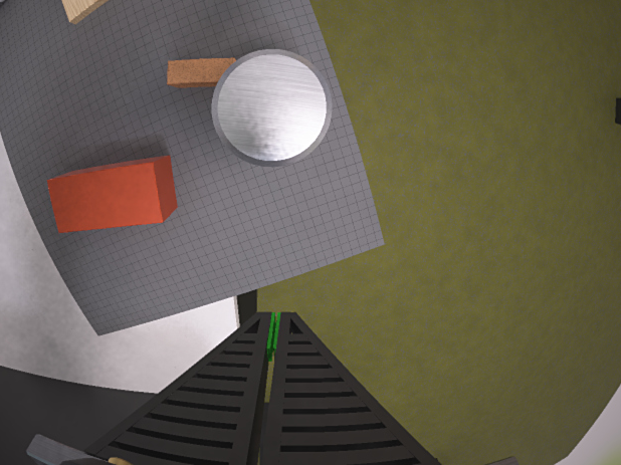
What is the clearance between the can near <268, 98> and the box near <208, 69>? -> about 0.2 in
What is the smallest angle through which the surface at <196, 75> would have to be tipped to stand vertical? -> about 90 deg
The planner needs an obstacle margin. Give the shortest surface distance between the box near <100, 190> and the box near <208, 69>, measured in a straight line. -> about 2.5 in
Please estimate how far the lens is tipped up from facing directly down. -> about 21 deg
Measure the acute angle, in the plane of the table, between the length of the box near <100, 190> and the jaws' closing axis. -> about 2 deg
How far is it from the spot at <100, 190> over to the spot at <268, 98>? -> about 6.8 in
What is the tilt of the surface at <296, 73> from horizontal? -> about 0 deg
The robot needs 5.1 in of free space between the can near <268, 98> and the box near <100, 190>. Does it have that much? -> no
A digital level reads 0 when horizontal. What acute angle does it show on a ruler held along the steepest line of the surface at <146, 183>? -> about 0 deg
